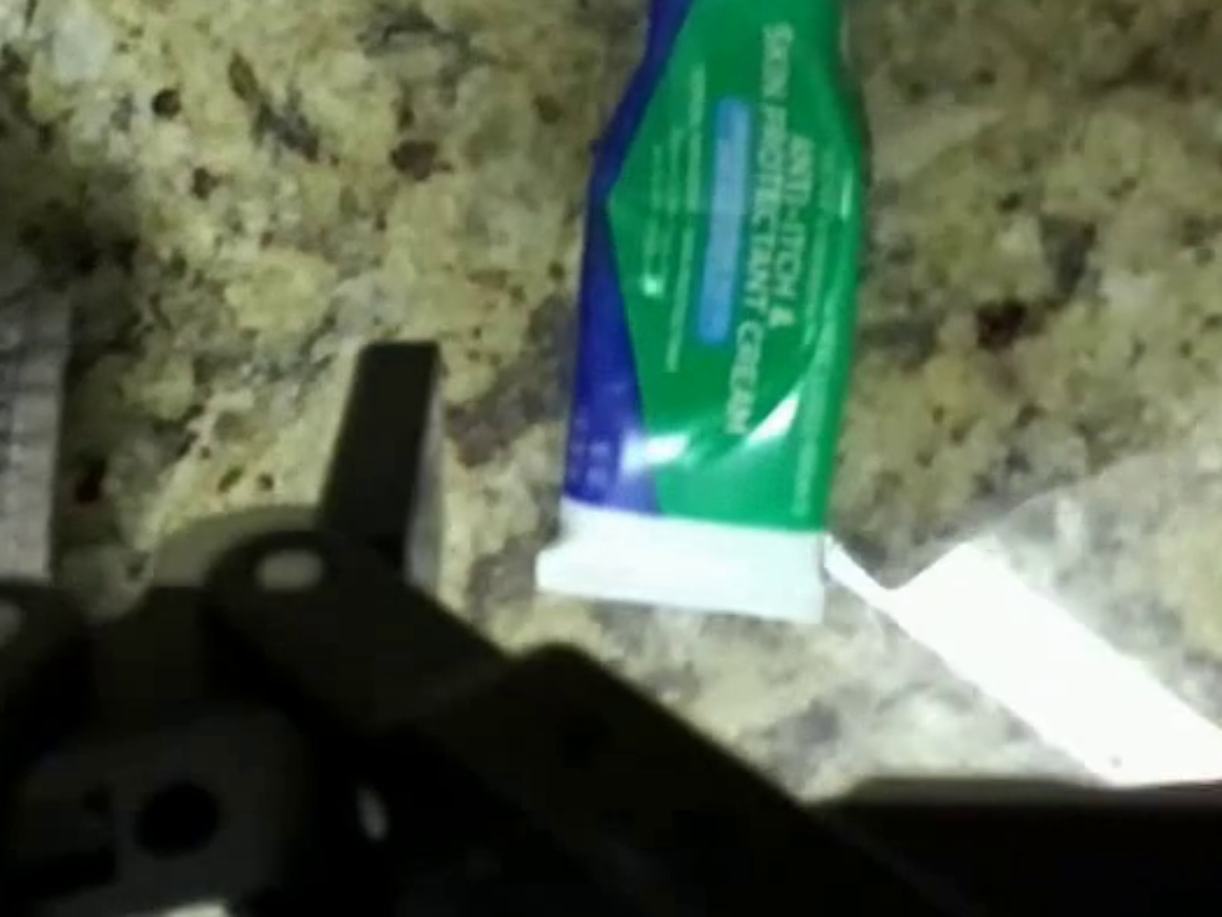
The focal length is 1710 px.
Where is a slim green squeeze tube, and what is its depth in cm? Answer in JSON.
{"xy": [729, 168], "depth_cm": 20.8}
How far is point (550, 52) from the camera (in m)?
0.23
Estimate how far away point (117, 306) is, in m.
0.24
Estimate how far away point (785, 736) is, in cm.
23.3
